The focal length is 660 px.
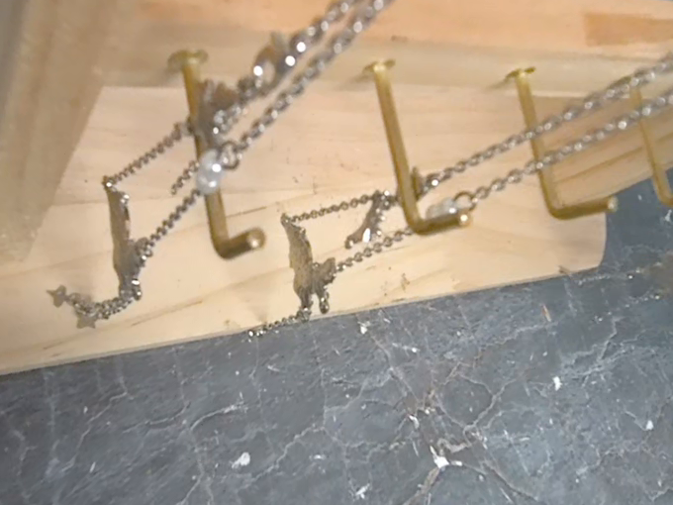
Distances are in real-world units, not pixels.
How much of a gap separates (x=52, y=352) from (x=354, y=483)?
0.097m

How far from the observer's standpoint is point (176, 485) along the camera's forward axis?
0.559 ft

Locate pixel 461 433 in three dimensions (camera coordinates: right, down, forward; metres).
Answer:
(0.041, 0.057, 0.229)

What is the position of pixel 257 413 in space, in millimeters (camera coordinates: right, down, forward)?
(-23, 44, 188)

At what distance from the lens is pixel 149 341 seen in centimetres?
17.1

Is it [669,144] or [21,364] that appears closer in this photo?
[21,364]

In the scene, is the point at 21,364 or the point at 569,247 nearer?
the point at 21,364

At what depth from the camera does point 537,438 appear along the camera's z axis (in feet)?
0.814

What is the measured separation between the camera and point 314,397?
0.200 m

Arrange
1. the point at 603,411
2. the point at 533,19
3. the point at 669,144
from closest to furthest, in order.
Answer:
the point at 533,19 < the point at 669,144 < the point at 603,411

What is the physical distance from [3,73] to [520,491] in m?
0.212

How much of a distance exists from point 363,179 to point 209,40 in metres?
0.118

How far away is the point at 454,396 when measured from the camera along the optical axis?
0.231 meters

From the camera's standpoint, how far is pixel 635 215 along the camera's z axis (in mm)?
314

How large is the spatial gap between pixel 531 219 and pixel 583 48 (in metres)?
0.112

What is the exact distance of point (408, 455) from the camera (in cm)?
21.5

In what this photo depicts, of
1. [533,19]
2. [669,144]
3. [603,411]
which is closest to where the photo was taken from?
[533,19]

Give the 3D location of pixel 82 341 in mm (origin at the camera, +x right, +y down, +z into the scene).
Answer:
(-64, 21, 159)

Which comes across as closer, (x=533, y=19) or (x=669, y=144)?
(x=533, y=19)

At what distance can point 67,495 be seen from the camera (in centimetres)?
15.4

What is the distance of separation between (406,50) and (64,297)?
0.314 feet

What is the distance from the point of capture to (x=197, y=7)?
98mm

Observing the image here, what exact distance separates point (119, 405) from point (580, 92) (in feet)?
0.461
